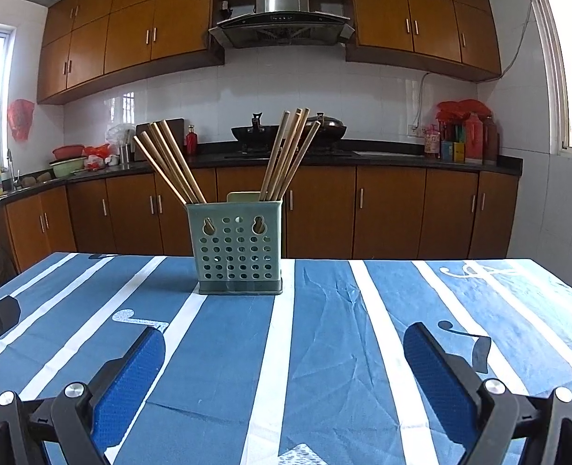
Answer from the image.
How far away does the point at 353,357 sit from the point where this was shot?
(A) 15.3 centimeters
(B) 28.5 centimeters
B
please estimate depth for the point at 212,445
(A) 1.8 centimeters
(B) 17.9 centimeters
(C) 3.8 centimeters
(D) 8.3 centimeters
B
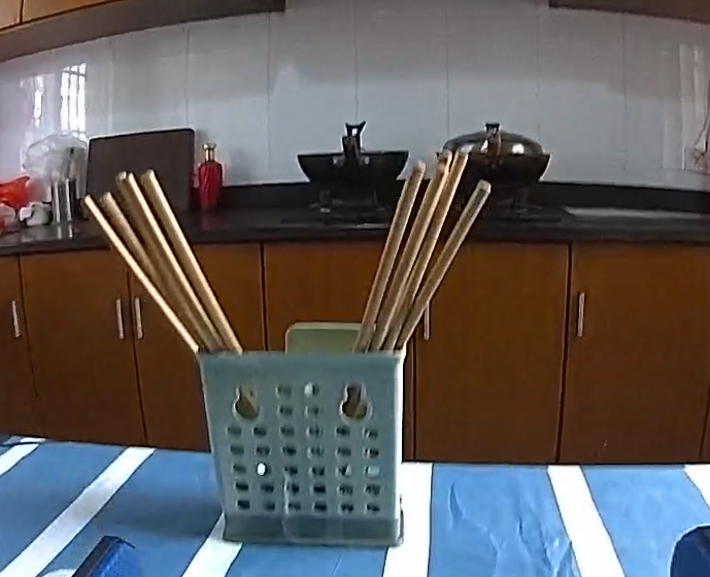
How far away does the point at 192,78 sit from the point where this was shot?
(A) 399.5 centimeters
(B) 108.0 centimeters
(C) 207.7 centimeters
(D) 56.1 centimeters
C
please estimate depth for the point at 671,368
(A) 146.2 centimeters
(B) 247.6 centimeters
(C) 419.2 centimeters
A
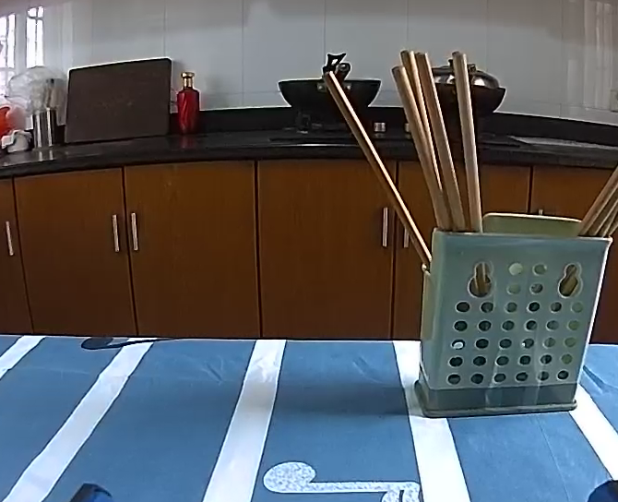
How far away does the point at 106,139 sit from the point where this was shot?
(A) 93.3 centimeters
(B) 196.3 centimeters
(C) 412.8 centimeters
B
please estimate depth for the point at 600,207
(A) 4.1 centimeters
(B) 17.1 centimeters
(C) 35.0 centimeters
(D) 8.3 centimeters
C
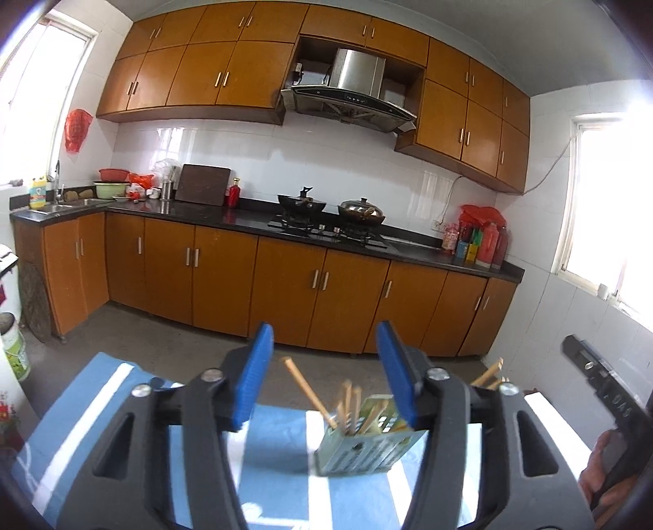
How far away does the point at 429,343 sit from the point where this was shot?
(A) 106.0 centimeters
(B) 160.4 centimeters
B
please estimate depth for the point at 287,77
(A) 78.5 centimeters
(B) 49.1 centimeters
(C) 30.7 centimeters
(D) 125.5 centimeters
D
